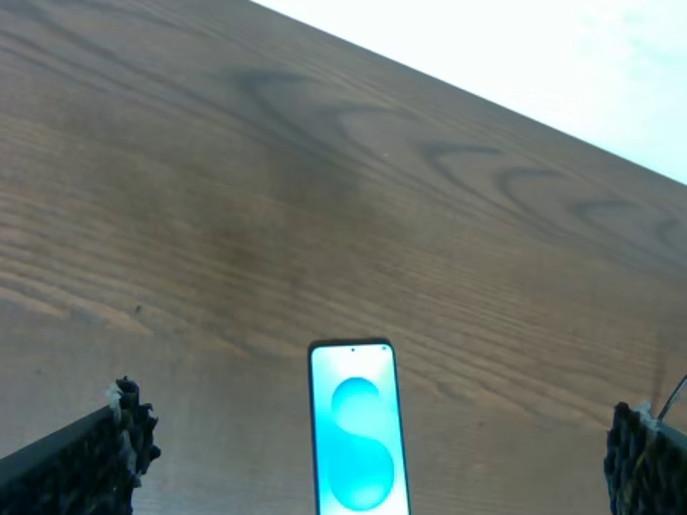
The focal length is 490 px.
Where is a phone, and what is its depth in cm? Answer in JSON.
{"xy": [354, 384], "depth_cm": 40.6}
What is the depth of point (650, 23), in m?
0.46
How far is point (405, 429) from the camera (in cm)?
41.9
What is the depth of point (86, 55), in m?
0.42
